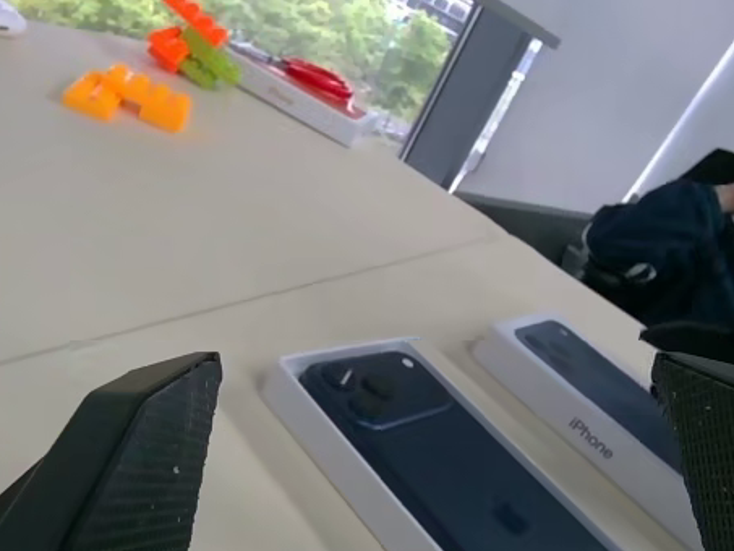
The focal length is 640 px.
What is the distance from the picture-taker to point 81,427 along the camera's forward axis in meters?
0.07

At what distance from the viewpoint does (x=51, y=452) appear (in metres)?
0.07

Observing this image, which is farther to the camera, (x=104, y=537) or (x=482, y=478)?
(x=482, y=478)

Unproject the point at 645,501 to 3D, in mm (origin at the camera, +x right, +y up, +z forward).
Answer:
(153, -124, 338)

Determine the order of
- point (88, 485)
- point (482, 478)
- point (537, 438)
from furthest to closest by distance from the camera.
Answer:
point (537, 438), point (482, 478), point (88, 485)

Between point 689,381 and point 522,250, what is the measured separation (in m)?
0.58

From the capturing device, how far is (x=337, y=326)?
0.35 metres

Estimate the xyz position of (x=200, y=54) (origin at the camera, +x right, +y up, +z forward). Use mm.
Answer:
(-150, 199, 591)

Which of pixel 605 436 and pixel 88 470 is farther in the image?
pixel 605 436

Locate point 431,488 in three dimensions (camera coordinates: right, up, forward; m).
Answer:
(0.025, -0.084, 0.245)

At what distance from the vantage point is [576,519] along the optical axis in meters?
0.27

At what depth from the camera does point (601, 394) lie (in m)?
0.37

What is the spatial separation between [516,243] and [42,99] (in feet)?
1.46

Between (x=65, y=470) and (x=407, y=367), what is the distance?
257mm

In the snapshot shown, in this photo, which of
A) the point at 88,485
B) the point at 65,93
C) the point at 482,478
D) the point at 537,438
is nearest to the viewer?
the point at 88,485

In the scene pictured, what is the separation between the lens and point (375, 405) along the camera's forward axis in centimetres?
27.3

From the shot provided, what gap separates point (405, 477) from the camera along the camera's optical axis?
0.24 metres

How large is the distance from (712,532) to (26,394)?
0.700ft

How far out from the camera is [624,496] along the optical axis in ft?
1.12

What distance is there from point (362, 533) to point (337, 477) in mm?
24

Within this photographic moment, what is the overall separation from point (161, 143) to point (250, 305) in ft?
0.59

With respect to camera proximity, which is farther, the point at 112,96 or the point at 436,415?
the point at 112,96

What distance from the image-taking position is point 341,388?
10.66 inches
